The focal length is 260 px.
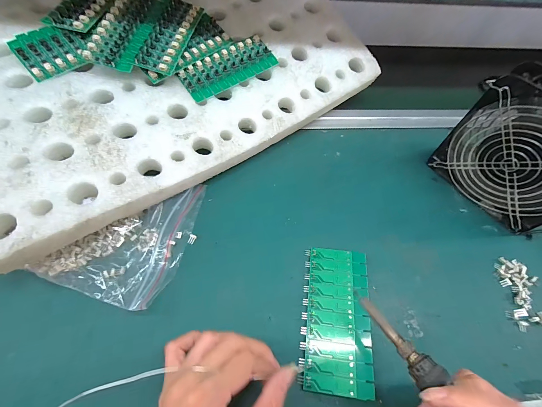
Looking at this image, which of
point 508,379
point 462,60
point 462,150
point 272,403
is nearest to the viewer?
point 272,403

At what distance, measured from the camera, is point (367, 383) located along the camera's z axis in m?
0.23

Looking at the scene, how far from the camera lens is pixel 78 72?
333 mm

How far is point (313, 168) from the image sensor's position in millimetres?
383

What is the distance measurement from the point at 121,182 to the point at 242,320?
212 mm

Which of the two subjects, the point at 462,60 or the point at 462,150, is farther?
the point at 462,60

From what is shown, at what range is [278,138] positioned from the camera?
37.2 cm

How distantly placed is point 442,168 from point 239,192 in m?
0.30

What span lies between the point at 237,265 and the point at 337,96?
288mm

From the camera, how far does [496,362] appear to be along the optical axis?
0.855ft

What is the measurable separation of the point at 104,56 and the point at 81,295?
0.28 metres

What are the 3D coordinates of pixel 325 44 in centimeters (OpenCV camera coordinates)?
(8.6, -25.2, 40.8)

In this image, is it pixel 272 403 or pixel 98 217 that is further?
pixel 98 217

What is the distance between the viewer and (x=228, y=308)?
1.020ft

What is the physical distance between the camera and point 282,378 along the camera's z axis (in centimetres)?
19.5

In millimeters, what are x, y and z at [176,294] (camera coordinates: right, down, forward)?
(-104, 101, 284)

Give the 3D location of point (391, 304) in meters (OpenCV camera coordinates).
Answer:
(0.133, 0.111, 0.284)

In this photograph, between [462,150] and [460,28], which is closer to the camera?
[462,150]

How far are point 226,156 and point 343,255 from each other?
0.615ft

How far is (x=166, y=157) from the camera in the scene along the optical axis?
0.31 m

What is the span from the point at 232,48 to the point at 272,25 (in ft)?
0.27

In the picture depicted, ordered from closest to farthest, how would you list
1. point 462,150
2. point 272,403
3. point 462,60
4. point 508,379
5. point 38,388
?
point 272,403 < point 38,388 < point 508,379 < point 462,150 < point 462,60

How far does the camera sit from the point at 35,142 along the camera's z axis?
27.9cm
